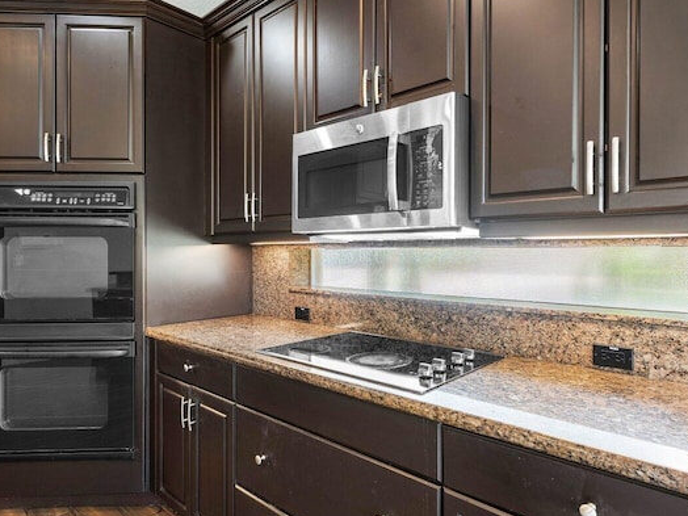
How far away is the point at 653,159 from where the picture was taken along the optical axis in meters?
1.13

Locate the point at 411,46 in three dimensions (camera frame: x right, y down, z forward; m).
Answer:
(0.23, -0.71, 1.63)

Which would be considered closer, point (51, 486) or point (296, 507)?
point (296, 507)

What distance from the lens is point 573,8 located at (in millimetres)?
1254

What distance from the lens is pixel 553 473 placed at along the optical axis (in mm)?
988

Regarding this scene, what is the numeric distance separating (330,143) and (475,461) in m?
1.21

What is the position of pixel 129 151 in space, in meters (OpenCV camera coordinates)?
(-1.01, -0.50, 2.39)

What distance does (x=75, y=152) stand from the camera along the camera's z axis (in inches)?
93.6

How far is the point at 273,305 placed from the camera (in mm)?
2755

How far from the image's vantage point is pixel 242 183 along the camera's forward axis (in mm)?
2372

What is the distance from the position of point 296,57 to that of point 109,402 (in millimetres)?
1795

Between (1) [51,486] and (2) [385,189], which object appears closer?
(2) [385,189]

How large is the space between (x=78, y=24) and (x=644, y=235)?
99.5 inches

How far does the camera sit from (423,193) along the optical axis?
152cm

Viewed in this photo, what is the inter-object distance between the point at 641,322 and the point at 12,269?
2599 millimetres

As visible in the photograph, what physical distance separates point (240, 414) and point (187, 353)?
0.44 meters

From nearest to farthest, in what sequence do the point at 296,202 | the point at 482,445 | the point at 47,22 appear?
the point at 482,445, the point at 296,202, the point at 47,22

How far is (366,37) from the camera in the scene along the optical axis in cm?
179

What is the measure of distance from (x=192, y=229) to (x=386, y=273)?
1.07 m

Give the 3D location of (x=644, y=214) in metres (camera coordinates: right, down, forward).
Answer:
(0.74, -0.11, 1.17)

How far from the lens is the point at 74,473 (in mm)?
2400

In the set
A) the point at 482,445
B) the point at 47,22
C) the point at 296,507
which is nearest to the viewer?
the point at 482,445

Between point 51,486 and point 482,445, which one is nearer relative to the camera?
point 482,445
